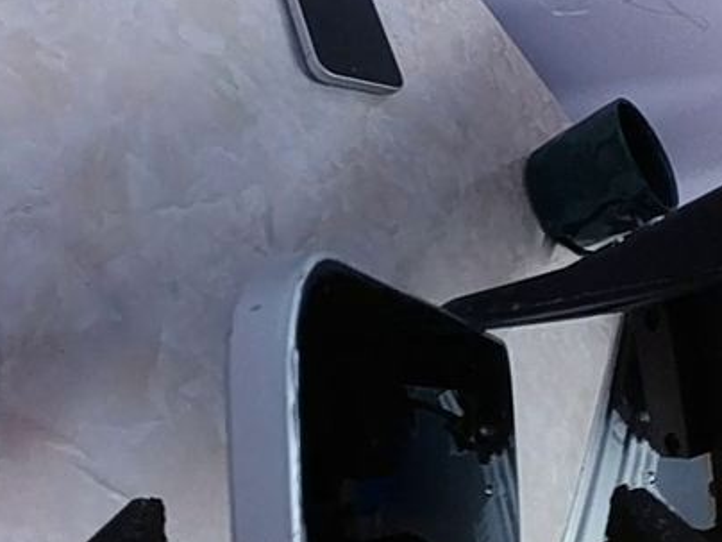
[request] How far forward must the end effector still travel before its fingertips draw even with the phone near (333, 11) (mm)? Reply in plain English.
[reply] The fingertips would draw even with the phone near (333, 11) after a forward move of 309 millimetres.
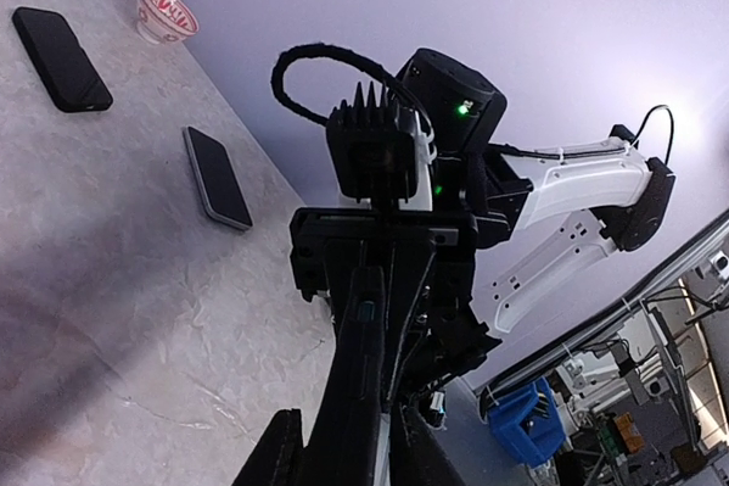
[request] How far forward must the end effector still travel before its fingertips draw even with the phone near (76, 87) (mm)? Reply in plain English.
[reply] The fingertips would draw even with the phone near (76, 87) after a forward move of 307 millimetres.
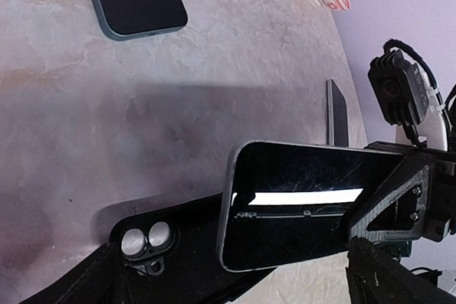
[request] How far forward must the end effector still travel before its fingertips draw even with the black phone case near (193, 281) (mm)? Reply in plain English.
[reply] The fingertips would draw even with the black phone case near (193, 281) after a forward move of 29 millimetres.
